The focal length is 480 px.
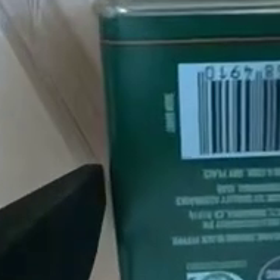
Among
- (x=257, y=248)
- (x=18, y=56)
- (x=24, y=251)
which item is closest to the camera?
(x=24, y=251)

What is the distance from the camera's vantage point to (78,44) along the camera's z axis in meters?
0.117

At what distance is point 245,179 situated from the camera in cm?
9.2

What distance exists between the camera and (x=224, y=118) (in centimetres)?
8.7

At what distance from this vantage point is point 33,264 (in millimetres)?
78

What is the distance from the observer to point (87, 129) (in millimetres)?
124

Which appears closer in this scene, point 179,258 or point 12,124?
point 179,258

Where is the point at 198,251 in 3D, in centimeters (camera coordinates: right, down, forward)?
(1.2, 2.3, 9.9)

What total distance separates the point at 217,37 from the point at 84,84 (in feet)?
0.154

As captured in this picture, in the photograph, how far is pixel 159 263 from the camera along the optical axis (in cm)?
10.1

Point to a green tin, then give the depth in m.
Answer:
[251,167], 0.090 m

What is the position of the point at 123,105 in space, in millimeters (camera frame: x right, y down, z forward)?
(-3, -6, 89)

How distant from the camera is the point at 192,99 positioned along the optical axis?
0.086 meters

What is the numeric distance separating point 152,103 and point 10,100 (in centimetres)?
4.9

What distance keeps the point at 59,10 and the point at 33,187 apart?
4.7cm

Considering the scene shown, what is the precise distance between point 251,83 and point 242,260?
0.127ft

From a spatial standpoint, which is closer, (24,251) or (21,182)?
(24,251)

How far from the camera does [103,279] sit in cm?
14.0
